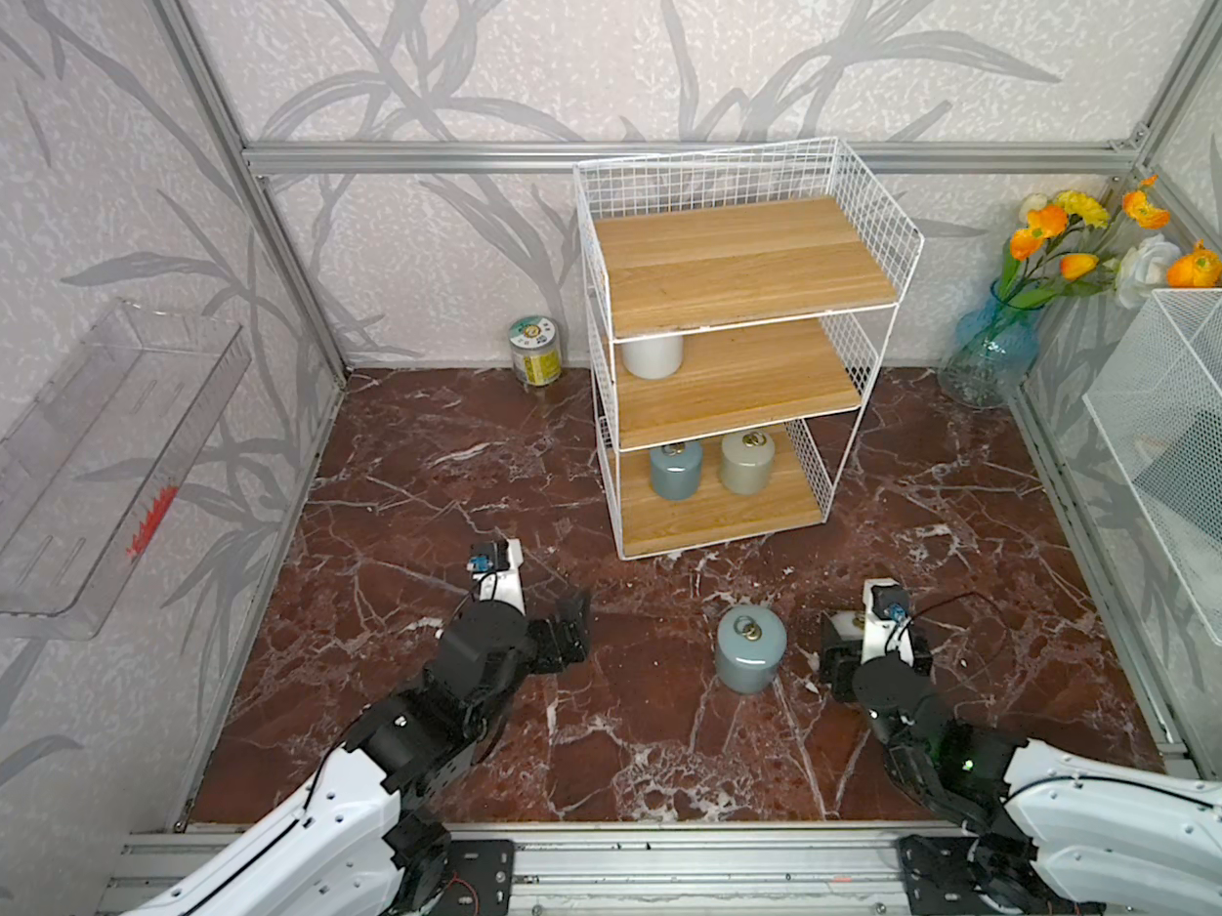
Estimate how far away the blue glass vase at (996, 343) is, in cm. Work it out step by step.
Physical size ≈ 21.7 cm
Endpoints: (964, 406), (1027, 280)
Apparent size = sqrt((1027 - 964)^2 + (406 - 280)^2) = 141 px
Focal length ≈ 720 px
Distance from the camera = focal length * physical size / apparent size = 720 * 21.7 / 141 = 110.8 cm
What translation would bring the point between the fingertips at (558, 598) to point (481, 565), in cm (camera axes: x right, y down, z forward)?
-5.9, -6.0, -12.3
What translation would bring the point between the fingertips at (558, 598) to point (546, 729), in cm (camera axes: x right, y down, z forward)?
-1.8, 16.4, 3.4
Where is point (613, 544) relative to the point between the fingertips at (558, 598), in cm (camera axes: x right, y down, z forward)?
5.4, -3.2, 18.1
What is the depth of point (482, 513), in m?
1.05
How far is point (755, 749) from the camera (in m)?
0.84
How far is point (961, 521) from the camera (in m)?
1.04
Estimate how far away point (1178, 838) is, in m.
0.49
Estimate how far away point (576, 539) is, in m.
1.02
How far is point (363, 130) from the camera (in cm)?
95.1
